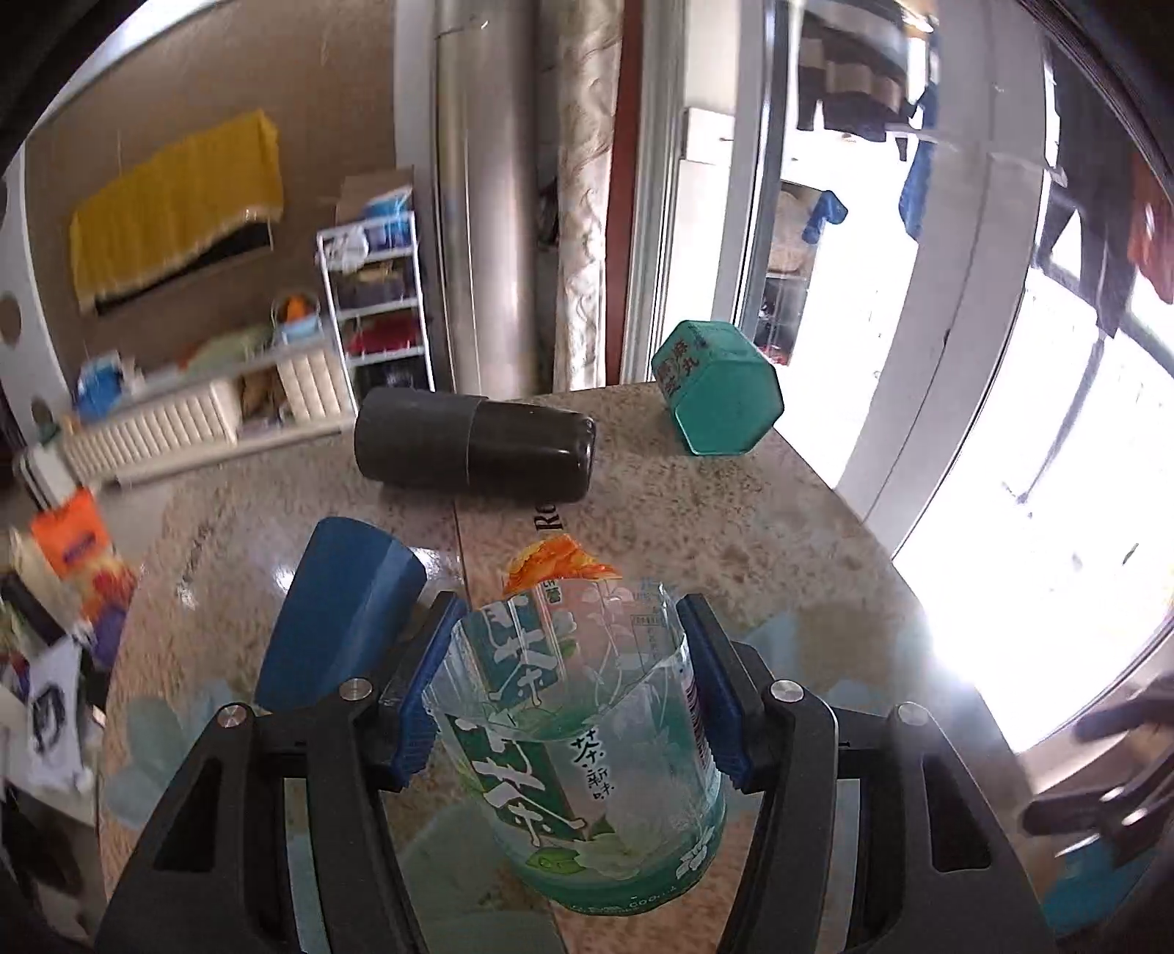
Tell me if the black cylinder would slide into a 5 inches opening without touching the sides.
A. Yes B. No
A.
